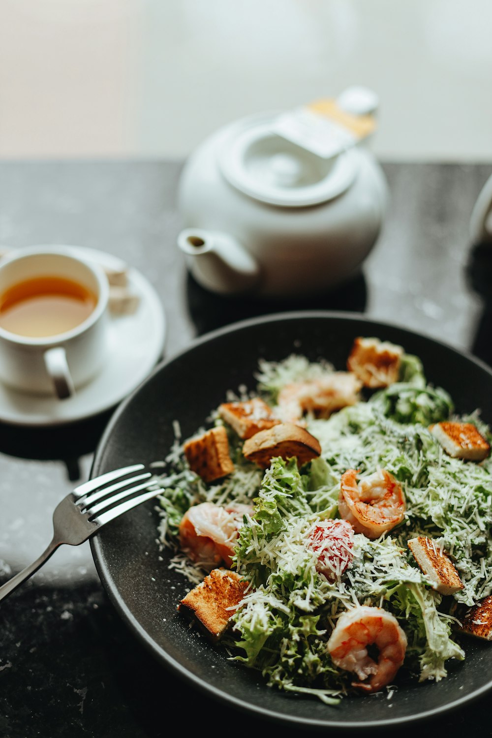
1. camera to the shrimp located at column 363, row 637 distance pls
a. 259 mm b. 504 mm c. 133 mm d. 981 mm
b
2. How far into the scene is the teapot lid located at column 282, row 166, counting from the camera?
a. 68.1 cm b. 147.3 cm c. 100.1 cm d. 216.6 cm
a
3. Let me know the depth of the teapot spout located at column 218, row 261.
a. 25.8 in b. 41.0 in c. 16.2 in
a
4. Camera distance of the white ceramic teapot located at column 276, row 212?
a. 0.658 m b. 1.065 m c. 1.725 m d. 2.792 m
a
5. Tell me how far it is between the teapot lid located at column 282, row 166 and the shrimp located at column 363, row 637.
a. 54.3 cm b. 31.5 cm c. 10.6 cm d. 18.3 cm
b
